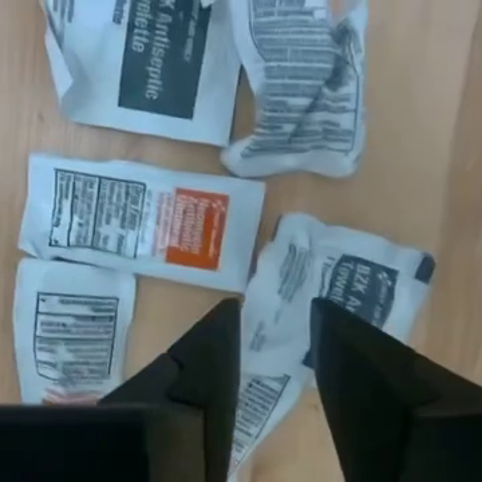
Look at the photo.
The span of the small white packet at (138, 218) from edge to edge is 28 mm.
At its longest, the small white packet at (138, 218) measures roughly 61 mm.
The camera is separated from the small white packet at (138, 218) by 116 mm.
